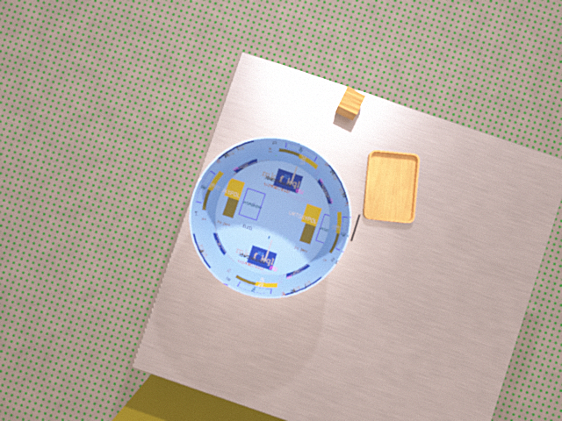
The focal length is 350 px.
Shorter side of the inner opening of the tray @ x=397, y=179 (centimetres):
9
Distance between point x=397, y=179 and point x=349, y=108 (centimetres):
17
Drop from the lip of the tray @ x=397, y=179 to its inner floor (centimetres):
1
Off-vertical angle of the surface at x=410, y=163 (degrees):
88
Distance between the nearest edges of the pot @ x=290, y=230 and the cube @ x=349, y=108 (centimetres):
13
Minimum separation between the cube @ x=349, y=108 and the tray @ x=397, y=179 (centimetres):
8
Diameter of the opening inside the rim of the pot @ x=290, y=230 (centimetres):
25
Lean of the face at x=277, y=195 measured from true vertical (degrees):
90
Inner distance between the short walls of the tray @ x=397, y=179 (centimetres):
13
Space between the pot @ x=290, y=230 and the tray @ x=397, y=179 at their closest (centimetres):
6
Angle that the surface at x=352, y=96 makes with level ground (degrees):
0
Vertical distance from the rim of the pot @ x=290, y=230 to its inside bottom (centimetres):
15
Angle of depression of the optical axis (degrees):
88
